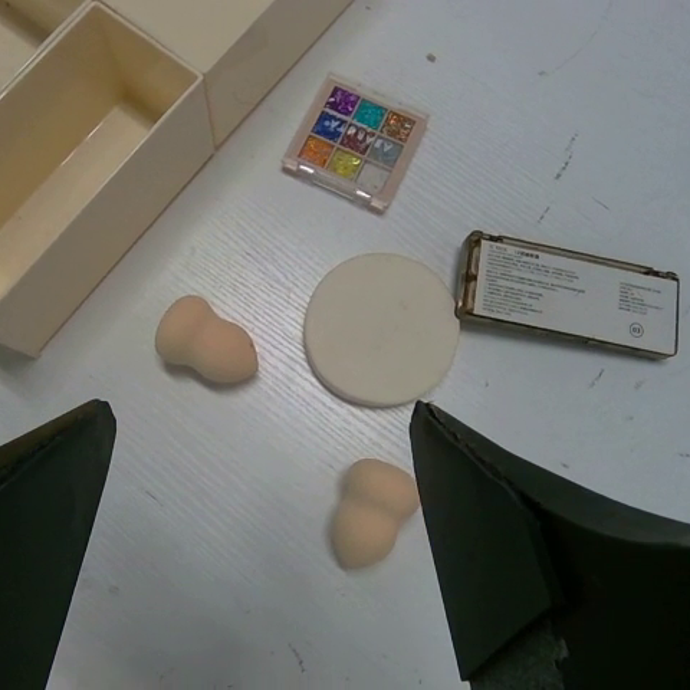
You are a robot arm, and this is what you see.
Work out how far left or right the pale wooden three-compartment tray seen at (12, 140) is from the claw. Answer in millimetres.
left by 141 mm
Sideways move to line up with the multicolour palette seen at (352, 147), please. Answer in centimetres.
right by 4.7 cm
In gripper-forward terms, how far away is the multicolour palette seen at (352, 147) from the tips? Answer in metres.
0.238 m
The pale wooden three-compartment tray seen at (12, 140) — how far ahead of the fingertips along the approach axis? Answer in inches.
7.7 in
